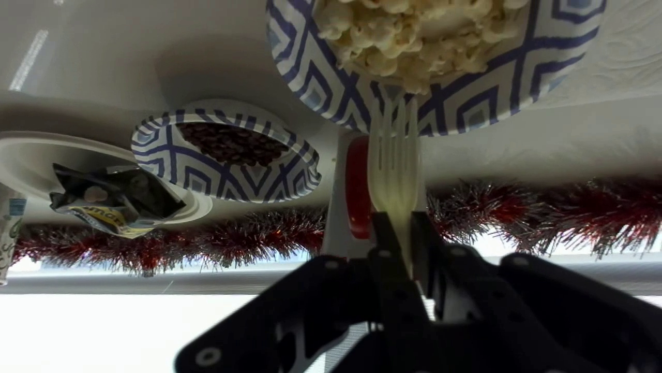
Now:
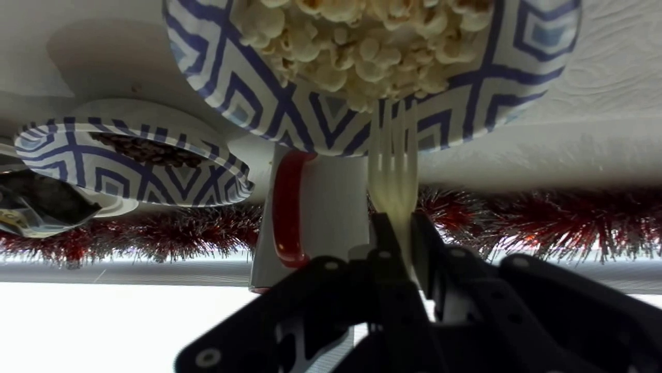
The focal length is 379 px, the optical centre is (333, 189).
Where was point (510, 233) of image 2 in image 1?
[567, 225]
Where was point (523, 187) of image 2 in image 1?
[577, 178]
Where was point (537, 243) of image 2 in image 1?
[596, 235]
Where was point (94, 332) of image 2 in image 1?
[165, 338]
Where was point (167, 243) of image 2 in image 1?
[232, 248]
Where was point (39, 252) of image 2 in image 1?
[119, 260]
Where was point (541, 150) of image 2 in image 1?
[591, 134]
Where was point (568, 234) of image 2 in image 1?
[629, 224]
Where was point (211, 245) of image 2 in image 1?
[272, 250]
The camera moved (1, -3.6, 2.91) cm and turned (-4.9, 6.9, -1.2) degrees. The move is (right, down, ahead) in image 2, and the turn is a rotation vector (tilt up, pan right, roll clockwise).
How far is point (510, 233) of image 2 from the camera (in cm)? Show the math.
Match in image 1: (567, 225)
Lens distortion: small
With the camera's turn undone = (567, 225) rotated by (4.9, -6.9, 1.2) degrees = (507, 195)
Shift in y = 195 - 233 = -38 px
Pixels from centre = 195 - 189 = 6 px
Depth = (focal length * move down - pixels from centre * move ahead) / shift = (379 * (-3.6) - 6 * 2.91) / (-38) = (-1364.4 - 17.46) / (-38) = -1381.86 / (-38) = 36.4 cm
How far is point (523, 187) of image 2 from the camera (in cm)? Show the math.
Match in image 1: (577, 178)
Lens distortion: small
With the camera's turn undone = (577, 178) rotated by (4.9, -6.9, 1.2) degrees = (518, 152)
Shift in y = 152 - 187 = -35 px
Pixels from centre = 152 - 189 = -37 px
Depth = (focal length * move down - pixels from centre * move ahead) / shift = (379 * (-3.6) - (-37) * 2.91) / (-35) = (-1364.4 - (-107.67)) / (-35) = -1256.73 / (-35) = 35.9 cm
